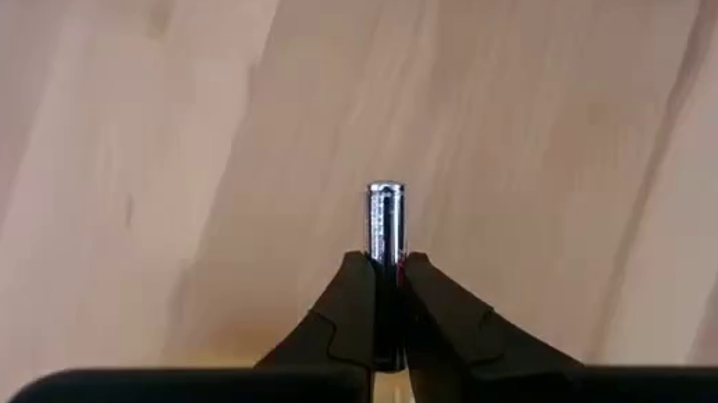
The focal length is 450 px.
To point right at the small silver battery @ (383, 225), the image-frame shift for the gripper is up.
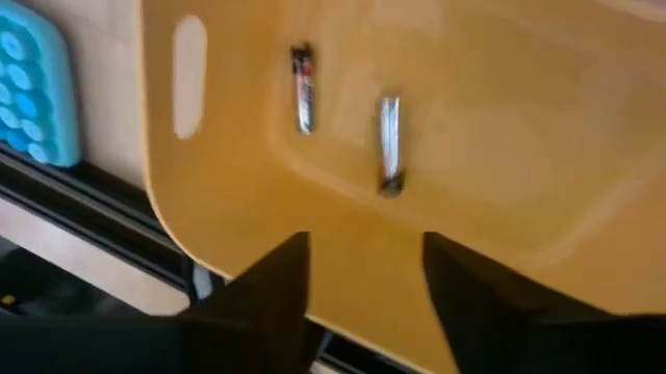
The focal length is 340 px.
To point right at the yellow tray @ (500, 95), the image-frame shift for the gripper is up.
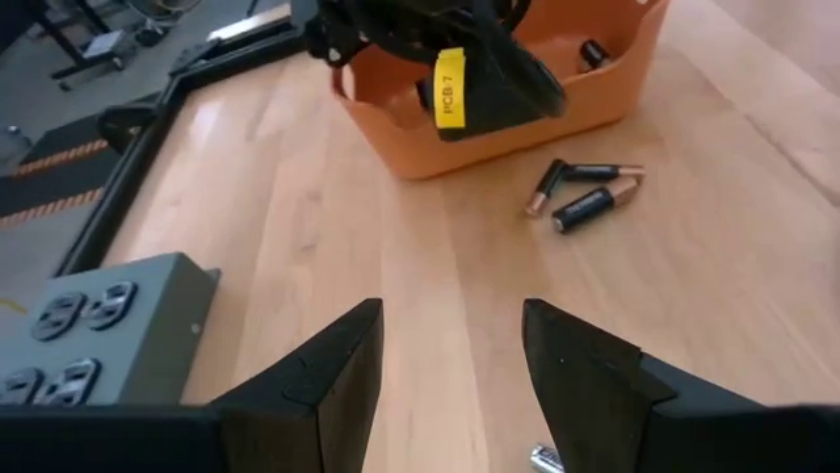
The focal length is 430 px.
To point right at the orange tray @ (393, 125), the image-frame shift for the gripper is up.
